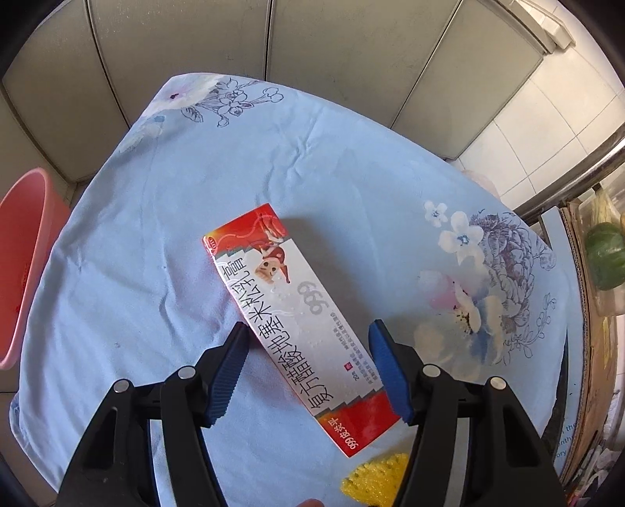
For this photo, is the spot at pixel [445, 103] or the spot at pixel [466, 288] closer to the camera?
the spot at pixel [466, 288]
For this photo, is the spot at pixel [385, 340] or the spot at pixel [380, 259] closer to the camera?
the spot at pixel [385, 340]
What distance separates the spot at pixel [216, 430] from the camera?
104 mm.
